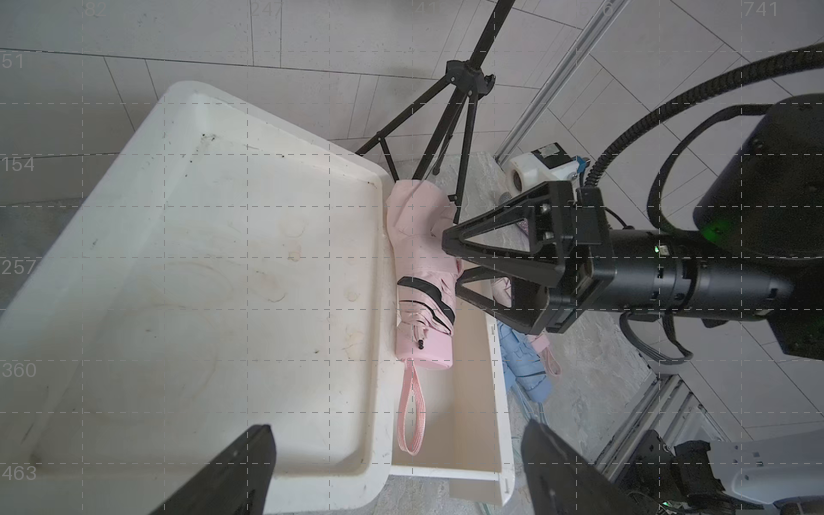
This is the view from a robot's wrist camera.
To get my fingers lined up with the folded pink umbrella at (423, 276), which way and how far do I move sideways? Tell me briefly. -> Estimate: 1.9 centimetres to the right.
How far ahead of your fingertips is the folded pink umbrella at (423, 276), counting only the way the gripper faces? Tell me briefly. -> Estimated 14.9 centimetres.
